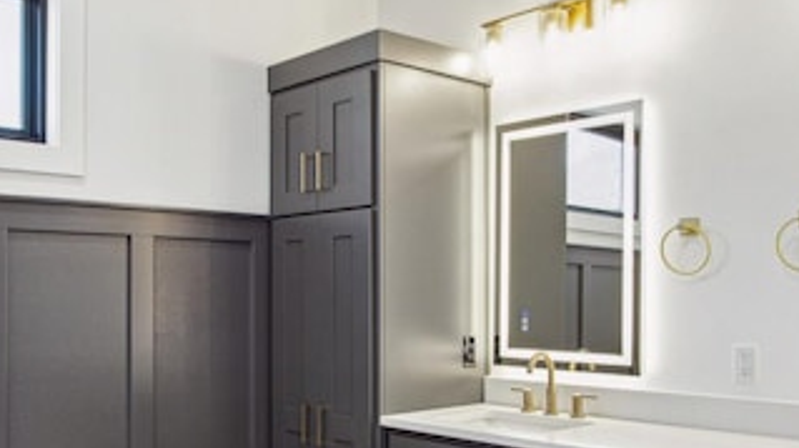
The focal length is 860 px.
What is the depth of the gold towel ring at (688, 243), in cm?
279.4
